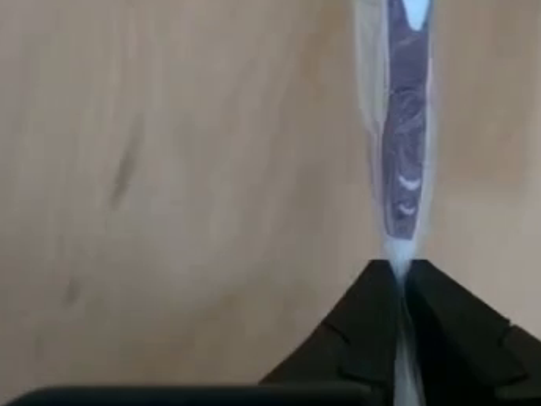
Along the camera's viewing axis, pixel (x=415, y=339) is 8.8 cm out.
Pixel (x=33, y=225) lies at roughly 11.3 cm from the camera.
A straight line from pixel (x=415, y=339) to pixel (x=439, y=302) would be 1.2 cm long.
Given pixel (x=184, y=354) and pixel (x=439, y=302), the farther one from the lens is pixel (x=184, y=354).
